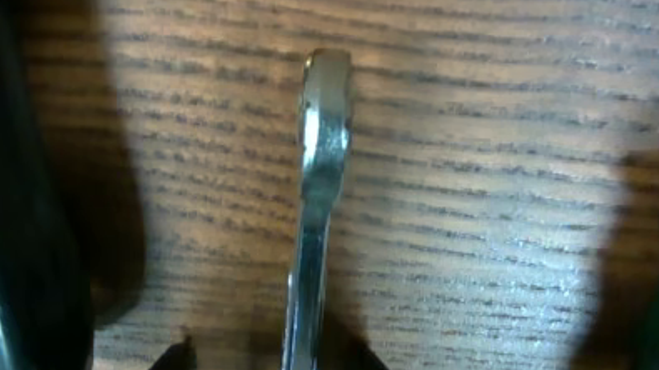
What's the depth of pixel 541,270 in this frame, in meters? 0.090 m
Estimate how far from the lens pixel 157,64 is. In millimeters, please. 72 mm
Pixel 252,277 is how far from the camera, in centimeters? 8.8 cm
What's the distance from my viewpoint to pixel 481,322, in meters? 0.094 m
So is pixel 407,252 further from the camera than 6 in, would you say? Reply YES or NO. NO
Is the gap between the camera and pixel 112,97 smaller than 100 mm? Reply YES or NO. YES
